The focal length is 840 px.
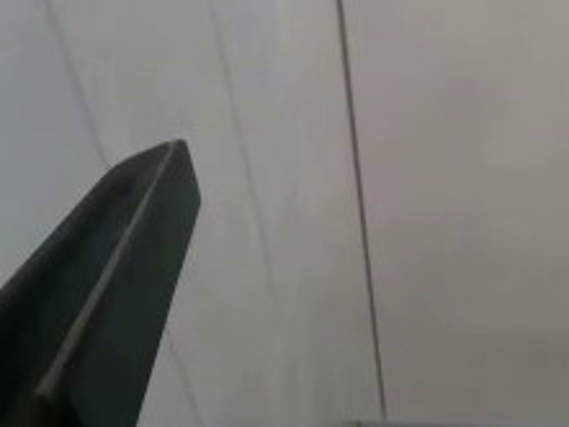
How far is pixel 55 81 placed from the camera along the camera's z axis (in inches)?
10.77

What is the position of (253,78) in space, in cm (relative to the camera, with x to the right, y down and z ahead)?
(-1.4, -7.0, 44.5)

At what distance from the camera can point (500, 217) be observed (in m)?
0.545

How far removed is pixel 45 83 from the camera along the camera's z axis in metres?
0.268

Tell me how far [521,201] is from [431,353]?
177mm

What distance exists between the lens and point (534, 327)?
616mm

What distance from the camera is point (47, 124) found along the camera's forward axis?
0.889ft

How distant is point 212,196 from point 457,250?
0.764 ft

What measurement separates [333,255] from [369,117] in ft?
0.423

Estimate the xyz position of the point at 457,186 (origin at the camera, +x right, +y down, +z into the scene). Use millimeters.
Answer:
(111, -17, 534)

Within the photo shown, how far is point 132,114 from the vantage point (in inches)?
12.66

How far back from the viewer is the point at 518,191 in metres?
0.526

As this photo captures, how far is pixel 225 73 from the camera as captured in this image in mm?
405

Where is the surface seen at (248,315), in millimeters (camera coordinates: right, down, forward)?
(-17, 54, 461)

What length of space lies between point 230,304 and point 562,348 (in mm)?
314

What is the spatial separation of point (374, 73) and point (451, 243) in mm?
145

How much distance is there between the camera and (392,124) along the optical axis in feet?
1.674
